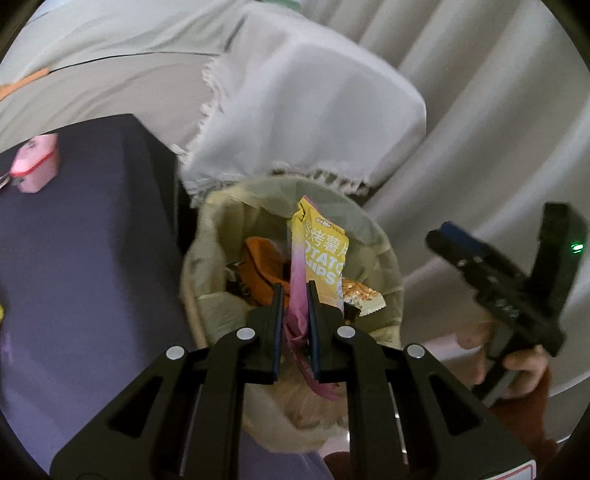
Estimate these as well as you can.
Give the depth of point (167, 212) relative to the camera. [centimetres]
Somewhere near 26.9 cm.
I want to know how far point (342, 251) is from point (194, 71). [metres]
Estimated: 0.567 m.
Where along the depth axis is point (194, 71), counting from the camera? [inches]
About 16.4 in.
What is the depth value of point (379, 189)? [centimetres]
45.0 cm, roughly.
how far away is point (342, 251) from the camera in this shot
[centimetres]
Approximately 16.4 cm.
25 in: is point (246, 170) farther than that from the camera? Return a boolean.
False
